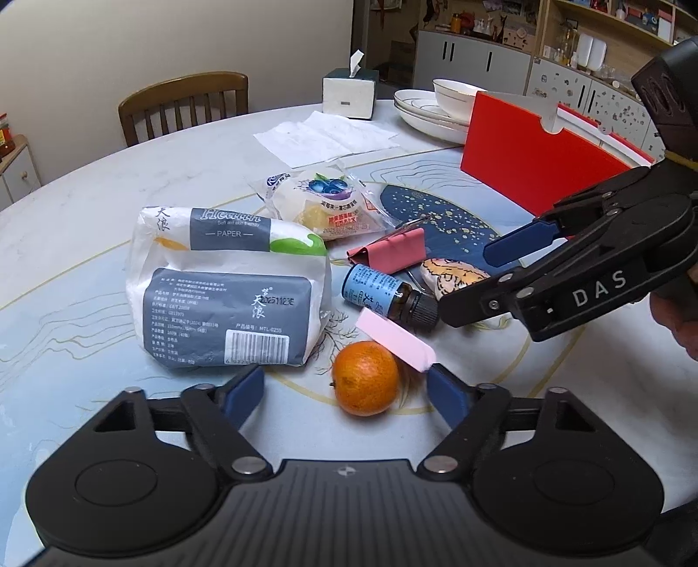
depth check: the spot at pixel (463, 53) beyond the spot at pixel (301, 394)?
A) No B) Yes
B
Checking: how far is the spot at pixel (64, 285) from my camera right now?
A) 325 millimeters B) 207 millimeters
B
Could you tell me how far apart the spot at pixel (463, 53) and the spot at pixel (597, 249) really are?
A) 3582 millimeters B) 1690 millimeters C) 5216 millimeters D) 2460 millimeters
D
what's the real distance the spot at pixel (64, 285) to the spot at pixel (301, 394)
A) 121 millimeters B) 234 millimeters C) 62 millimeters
B
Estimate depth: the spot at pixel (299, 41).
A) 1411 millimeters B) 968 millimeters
B
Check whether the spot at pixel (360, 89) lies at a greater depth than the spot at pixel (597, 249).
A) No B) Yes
B
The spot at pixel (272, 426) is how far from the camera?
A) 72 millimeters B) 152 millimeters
B
